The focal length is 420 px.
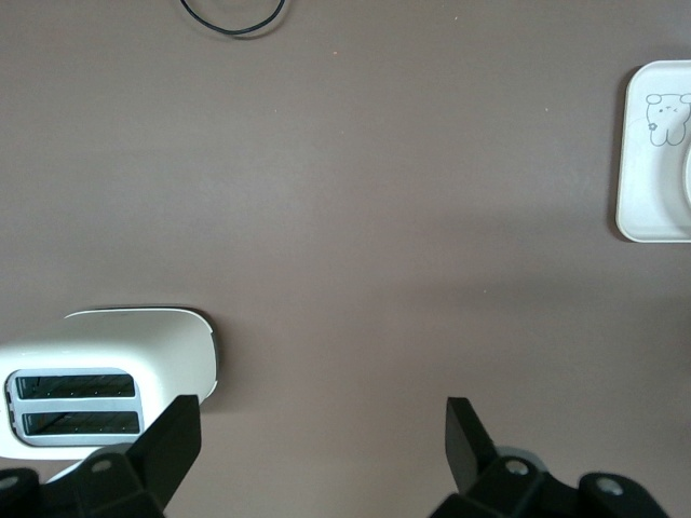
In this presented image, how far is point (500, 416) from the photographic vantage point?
1.932 ft

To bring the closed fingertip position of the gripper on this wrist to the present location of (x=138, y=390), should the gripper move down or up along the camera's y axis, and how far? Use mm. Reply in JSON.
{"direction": "down", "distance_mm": 70}

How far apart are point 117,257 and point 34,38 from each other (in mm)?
299

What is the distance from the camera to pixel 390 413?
595mm

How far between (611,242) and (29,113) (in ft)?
2.598

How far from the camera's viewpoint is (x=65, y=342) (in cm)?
45.2

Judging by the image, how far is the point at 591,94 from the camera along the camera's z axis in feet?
1.716

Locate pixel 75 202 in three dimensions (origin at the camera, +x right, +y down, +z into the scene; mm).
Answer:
(-375, -84, 569)

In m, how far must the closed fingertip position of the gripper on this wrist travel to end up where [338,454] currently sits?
0.493

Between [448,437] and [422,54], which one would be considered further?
[422,54]

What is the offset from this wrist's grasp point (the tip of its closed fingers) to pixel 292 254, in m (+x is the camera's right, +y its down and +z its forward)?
(-0.067, -0.075, 0.403)

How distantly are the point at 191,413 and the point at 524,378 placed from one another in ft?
1.767

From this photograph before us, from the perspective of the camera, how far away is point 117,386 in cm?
45.5

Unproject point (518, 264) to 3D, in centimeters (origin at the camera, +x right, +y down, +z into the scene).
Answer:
(22.7, 0.2, 55.7)

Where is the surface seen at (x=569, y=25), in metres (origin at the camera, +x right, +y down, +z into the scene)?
(0.273, -0.295, 0.513)

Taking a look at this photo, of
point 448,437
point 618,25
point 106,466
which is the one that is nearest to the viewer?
point 106,466

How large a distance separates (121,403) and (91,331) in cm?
10.4

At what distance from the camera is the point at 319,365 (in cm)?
58.8

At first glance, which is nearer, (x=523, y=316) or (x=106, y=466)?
(x=106, y=466)

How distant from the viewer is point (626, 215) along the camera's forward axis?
53.8 centimetres

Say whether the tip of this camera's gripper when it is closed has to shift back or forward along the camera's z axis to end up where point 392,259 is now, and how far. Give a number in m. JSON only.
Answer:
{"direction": "forward", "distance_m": 0.399}

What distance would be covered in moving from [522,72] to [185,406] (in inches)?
21.72

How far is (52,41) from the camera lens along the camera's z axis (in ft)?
1.770

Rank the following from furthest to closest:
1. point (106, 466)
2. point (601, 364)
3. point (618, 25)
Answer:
point (601, 364) > point (618, 25) > point (106, 466)

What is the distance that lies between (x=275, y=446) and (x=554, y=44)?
657 mm

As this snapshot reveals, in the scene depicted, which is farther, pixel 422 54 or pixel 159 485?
pixel 422 54

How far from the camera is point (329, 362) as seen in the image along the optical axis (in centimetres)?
58.7
